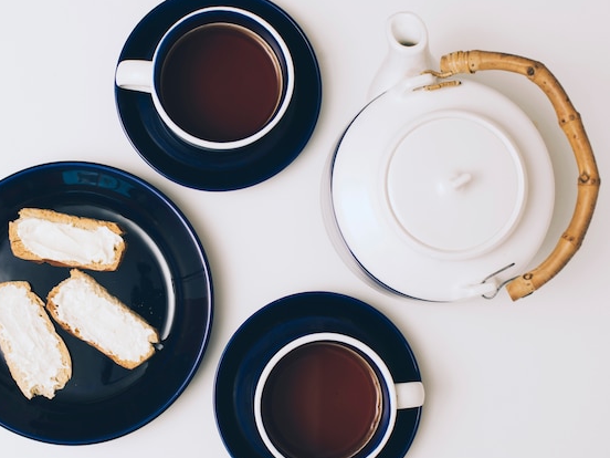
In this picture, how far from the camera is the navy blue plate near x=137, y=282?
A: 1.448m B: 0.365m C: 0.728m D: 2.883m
C
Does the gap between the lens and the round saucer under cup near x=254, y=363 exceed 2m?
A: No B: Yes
A
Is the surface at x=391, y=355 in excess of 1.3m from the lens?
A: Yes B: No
B
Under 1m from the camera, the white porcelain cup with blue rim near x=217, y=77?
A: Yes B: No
A
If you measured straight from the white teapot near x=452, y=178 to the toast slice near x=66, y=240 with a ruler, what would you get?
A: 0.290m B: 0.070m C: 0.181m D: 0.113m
A
